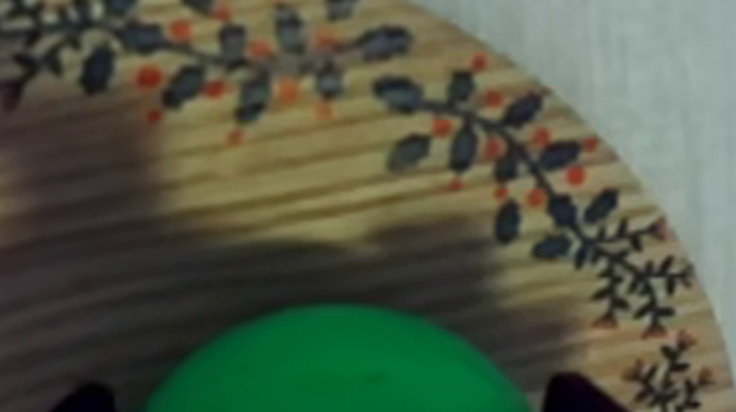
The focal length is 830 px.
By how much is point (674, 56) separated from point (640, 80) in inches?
0.45

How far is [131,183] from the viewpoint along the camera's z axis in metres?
0.141

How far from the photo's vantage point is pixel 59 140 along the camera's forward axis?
136mm

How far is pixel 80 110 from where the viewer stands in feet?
0.445

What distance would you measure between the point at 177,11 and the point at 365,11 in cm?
3.3

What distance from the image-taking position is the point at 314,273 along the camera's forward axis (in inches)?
6.02

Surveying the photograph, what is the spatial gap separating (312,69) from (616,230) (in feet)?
0.227

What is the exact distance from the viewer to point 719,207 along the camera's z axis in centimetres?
18.9

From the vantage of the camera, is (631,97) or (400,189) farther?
(631,97)

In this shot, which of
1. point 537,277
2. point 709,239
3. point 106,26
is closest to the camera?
point 106,26

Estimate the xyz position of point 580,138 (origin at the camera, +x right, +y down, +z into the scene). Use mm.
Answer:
(41, -13, 157)

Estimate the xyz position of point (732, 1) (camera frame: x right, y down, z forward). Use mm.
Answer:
(88, -50, 181)

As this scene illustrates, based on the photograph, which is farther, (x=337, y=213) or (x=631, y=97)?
(x=631, y=97)

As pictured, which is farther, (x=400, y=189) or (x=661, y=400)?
(x=661, y=400)

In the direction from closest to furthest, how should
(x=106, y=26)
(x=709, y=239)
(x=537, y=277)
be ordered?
(x=106, y=26), (x=537, y=277), (x=709, y=239)

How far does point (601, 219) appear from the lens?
162 millimetres

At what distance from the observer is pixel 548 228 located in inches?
6.32

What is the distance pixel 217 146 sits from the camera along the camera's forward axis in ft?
0.472

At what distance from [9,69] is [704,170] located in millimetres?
151

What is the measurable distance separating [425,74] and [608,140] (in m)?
0.050

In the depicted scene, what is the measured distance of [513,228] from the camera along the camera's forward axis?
15.9cm

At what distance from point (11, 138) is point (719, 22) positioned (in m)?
0.155

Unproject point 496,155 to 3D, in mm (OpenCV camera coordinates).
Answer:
(24, -10, 155)
